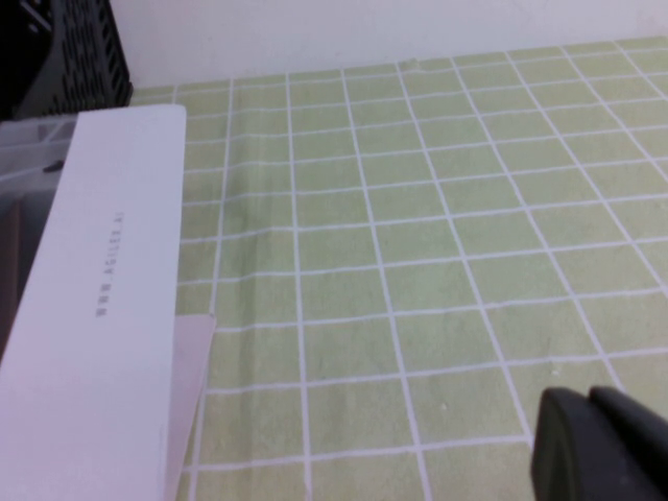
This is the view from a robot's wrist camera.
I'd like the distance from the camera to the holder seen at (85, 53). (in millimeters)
387 mm
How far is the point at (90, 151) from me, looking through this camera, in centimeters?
23.6 cm
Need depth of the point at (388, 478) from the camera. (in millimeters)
238 mm
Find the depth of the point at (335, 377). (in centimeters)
27.2 cm
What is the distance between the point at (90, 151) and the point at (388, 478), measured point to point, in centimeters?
16.6 cm
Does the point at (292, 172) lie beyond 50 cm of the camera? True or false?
false
